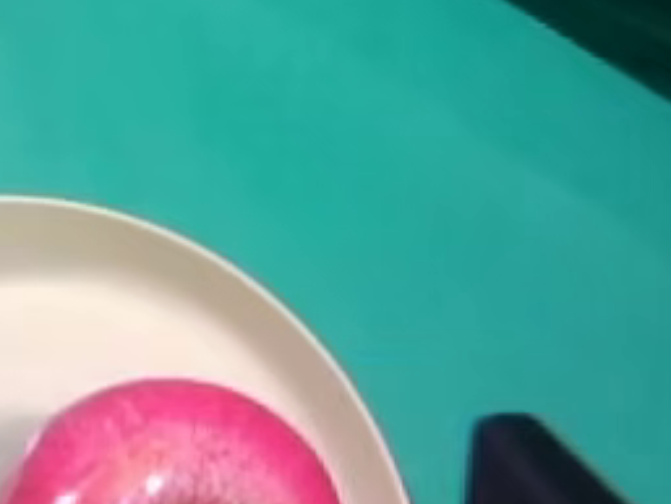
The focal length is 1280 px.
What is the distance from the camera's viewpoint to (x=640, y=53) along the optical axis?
1.289 feet

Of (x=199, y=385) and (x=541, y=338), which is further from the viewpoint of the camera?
(x=541, y=338)

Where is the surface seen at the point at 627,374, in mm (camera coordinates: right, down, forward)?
(74, 31, 345)

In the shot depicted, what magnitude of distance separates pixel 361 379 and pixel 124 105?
0.10 m

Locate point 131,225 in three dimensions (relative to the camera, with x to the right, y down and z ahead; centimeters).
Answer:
(-5.0, -0.6, 31.4)

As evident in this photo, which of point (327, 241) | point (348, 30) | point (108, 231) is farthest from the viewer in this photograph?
point (348, 30)

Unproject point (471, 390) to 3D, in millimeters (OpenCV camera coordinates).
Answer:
(33, 34, 334)

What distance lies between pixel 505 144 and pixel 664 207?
0.05 meters

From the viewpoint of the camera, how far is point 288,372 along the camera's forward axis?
1.038 ft

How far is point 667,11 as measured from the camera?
39.5 cm

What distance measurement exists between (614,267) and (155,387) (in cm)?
15.4

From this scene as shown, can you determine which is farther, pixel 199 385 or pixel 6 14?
pixel 6 14

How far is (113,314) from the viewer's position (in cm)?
31.6

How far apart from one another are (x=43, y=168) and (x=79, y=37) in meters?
0.04

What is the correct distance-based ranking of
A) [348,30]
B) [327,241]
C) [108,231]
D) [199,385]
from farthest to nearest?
[348,30] > [327,241] > [108,231] > [199,385]

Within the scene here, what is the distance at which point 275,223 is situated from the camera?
1.109ft

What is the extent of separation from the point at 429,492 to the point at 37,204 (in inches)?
4.62

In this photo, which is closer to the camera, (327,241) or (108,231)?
(108,231)

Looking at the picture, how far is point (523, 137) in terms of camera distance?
0.36m

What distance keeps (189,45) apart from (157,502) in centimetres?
15.7

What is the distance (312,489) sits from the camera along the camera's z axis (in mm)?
244

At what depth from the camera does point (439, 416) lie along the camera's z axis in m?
0.33

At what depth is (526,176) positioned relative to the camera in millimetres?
360
